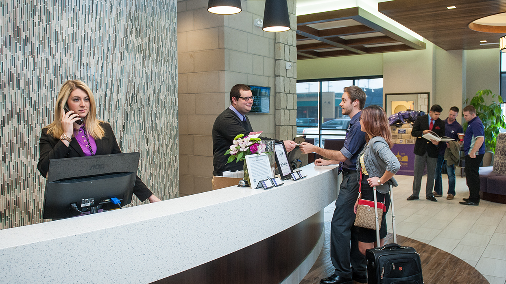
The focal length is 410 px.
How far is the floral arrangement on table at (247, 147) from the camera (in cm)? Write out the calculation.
Edges: (224, 153), (260, 140)
Real size ≈ 24.3 cm
Size in the image = √((260 - 224)² + (153 - 140)²) = 38 px
Depth = focal length · real size / size in the image = 410 · 24.3 / 38 = 262.2 cm
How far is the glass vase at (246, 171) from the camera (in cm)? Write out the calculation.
Edges: (244, 160), (248, 184)
Real size ≈ 15.1 cm
Size in the image = √((248 - 244)² + (184 - 160)²) = 24 px
Depth = focal length · real size / size in the image = 410 · 15.1 / 24 = 258.0 cm
